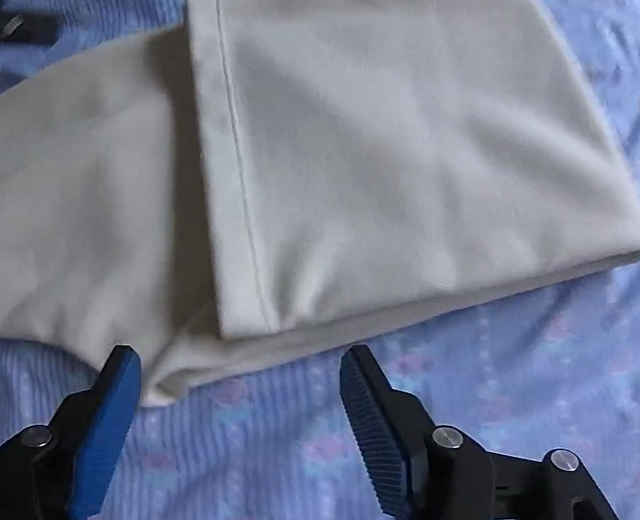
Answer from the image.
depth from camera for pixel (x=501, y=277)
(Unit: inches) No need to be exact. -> It's roughly 9 in from the lens.
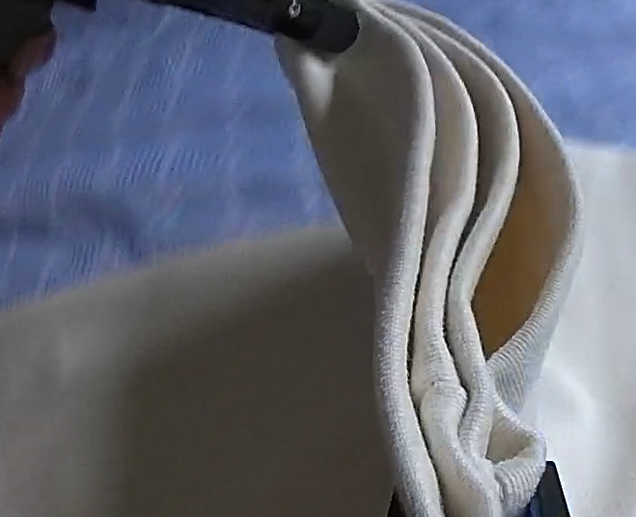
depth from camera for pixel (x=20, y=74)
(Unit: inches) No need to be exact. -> It's roughly 6 in from the lens.
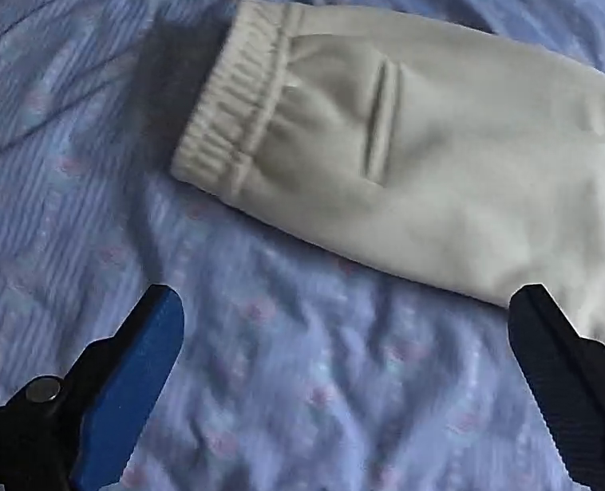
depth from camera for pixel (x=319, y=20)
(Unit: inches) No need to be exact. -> It's roughly 13 in from the lens.
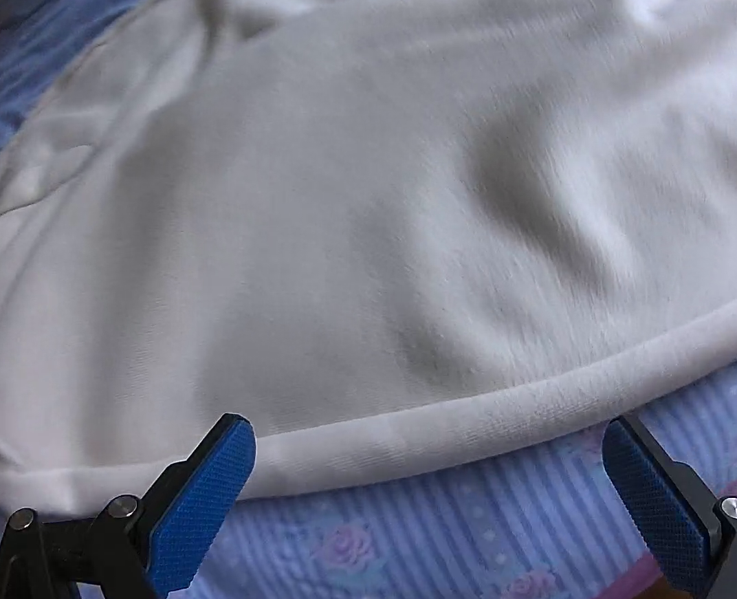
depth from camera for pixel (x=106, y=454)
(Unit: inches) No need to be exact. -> It's roughly 6 in from the lens.
